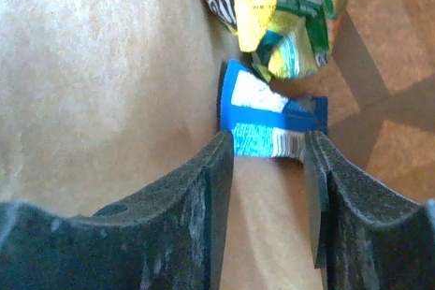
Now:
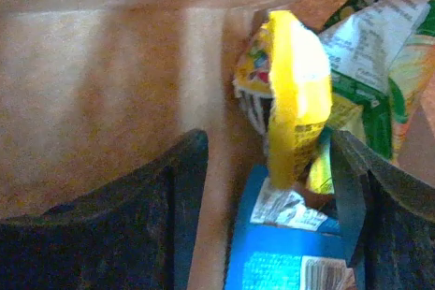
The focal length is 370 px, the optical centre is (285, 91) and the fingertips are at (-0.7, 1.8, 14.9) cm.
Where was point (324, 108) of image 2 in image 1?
out of view
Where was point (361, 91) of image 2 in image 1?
[303, 6]
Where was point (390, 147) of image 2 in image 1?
[327, 41]
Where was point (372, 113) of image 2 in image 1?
[313, 21]
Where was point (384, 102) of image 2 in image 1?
[320, 11]
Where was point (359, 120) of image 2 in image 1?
[304, 27]
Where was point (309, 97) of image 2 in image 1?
out of view
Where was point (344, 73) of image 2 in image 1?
out of view
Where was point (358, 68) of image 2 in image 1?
out of view
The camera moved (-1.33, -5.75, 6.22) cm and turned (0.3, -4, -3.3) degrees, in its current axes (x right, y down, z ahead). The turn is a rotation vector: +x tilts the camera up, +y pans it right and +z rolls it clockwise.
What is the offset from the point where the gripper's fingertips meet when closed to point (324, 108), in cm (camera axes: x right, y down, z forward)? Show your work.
Match in image 1: out of view, so can't triangulate
Depth by eye: about 15.3 cm
Right of the camera = (x - centre x) * depth / focal length = (324 - 285) * 15.3 / 370 = 1.6 cm
Down from the camera = (y - centre y) * depth / focal length = (108 - 91) * 15.3 / 370 = 0.7 cm
From the fingertips = (right, down, depth) - fingertips = (1.6, 0.7, 15.3) - (-0.7, 1.8, 14.9) = (2.3, -1.1, 0.4) cm
Is that point where the fingertips would close? maybe
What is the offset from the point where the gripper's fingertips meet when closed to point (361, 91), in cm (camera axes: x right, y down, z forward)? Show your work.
Match in image 1: (303, 6)
Lens distortion: small
With the camera's turn undone = (303, 6) rotated by (-0.3, 4, 3.3) degrees = (334, 9)
Shift in y = 9 - 91 = -82 px
Pixels from centre = 9 - 91 = -82 px
Depth = (focal length * move down - pixels from centre * move ahead) / shift = (370 * (-5.75) - (-82) * 6.22) / (-82) = (-2127.5 - (-510.04)) / (-82) = -1617.46 / (-82) = 19.7 cm
Right of the camera = (x - centre x) * depth / focal length = (361 - 285) * 19.7 / 370 = 4.0 cm
Down from the camera = (y - centre y) * depth / focal length = (91 - 91) * 19.7 / 370 = 0.0 cm
From the fingertips = (right, down, depth) - fingertips = (4.0, 0.0, 19.7) - (-0.7, 1.8, 14.9) = (4.7, -1.8, 4.8) cm
Is that point where the fingertips would close? no
